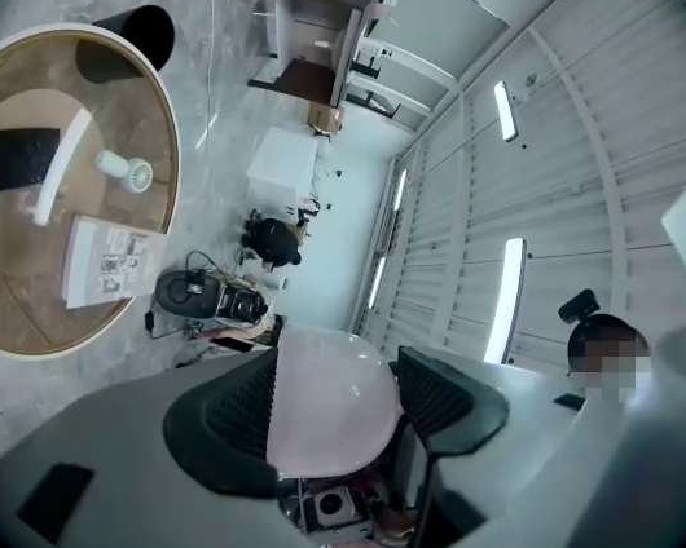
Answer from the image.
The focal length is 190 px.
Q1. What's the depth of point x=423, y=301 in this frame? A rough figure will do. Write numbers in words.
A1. Three hundred twenty-five centimetres.

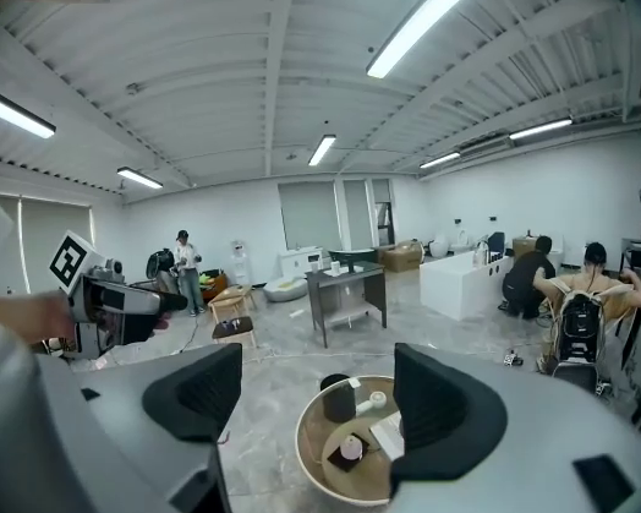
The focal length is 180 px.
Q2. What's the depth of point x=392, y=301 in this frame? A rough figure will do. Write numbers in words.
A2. Two hundred eighty centimetres.

